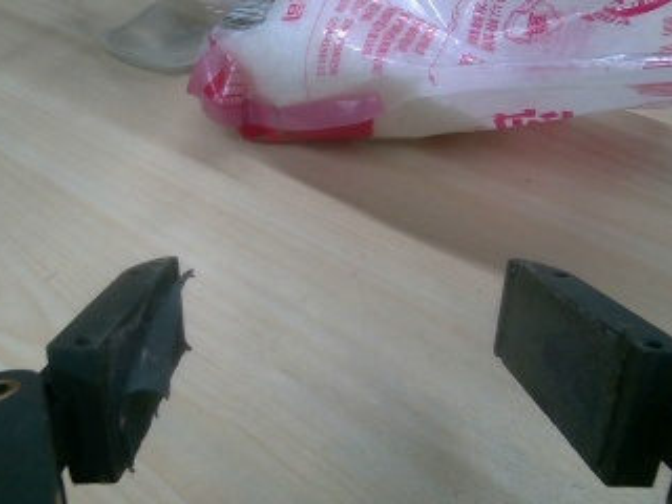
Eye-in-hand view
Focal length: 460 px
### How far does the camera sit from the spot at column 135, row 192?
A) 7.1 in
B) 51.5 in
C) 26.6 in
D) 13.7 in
A

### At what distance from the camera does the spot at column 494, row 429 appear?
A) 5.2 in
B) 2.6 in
A

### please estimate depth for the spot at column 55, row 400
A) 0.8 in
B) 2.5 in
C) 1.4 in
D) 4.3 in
B

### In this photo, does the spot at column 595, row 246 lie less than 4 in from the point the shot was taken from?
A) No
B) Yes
A

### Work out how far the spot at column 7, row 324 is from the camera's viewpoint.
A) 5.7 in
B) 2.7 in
A

